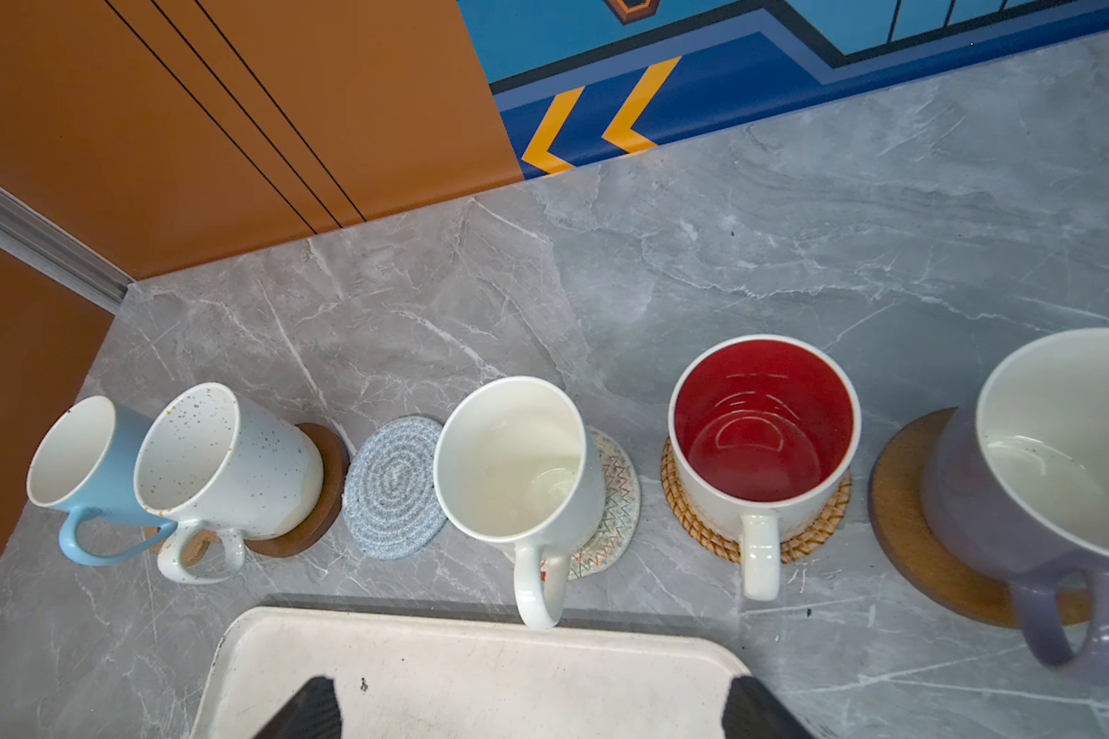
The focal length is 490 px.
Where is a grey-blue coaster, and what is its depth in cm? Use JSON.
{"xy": [394, 491], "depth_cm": 38.4}
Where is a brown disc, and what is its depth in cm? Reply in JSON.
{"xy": [329, 493], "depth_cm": 39.9}
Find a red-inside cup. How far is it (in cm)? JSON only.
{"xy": [763, 438], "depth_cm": 30.2}
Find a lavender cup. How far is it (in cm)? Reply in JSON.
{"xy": [1102, 467], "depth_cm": 22.8}
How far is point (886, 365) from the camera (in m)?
0.308
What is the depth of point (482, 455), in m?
0.285
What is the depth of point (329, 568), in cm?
38.4
